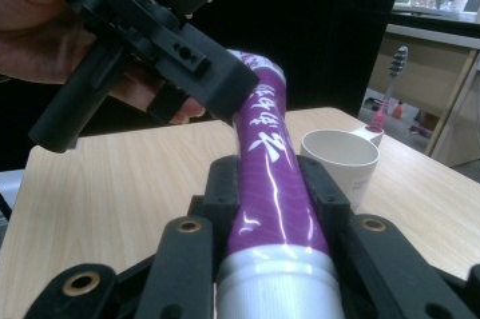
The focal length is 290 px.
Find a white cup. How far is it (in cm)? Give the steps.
Position in the image: (348, 155)
Endpoints: (319, 129), (368, 182)
Apparent size = sqrt((368 - 319)**2 + (182 - 129)**2) = 72 px
Real size ~ 7.5 cm
Distance = focal length * real size / apparent size = 290 * 7.5 / 72 = 30.2 cm
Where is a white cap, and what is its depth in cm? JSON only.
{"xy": [270, 294], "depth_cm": 5.5}
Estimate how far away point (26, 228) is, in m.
0.302
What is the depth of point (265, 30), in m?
1.090
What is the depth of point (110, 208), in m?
0.335
